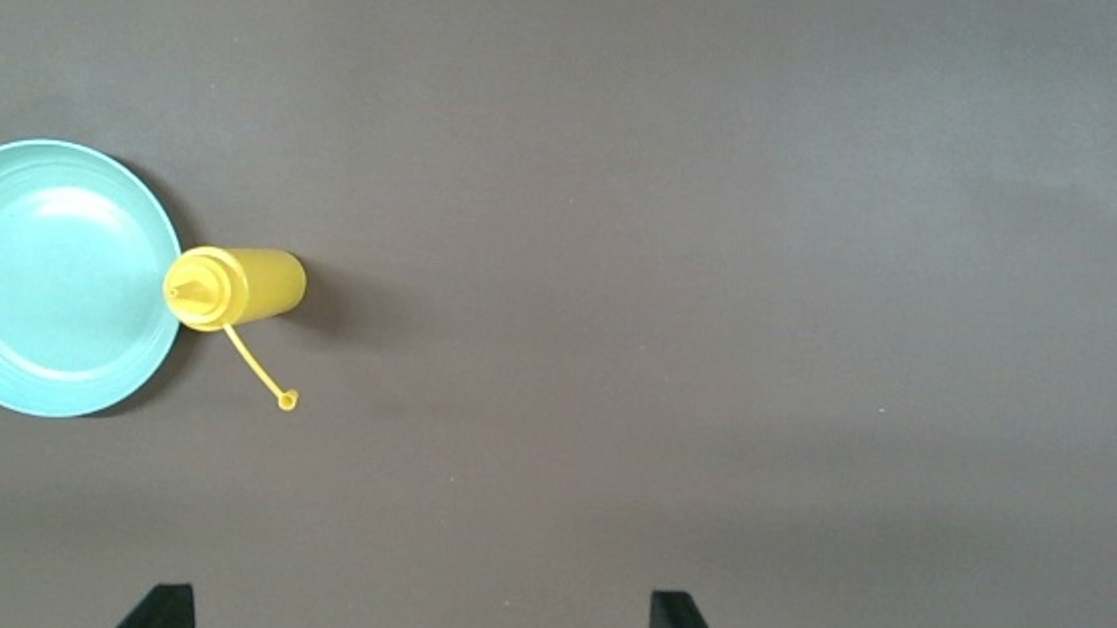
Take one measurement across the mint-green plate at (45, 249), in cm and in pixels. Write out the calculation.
Actual size ≈ 19.7 cm
Edge pixels: (41, 414), (49, 141)
Apparent size = √((49 − 41)² + (414 − 141)²) = 273 px
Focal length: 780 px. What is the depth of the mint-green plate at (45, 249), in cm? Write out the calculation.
Depth = focal length × actual size ÷ apparent size = 780 × 19.7 ÷ 273 = 56.3 cm
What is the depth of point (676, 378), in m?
0.57
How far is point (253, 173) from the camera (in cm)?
56.5
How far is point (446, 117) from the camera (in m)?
0.56
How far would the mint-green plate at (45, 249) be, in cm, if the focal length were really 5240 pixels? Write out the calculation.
Depth = focal length × actual size ÷ apparent size = 5240 × 19.7 ÷ 273 = 378.1 cm
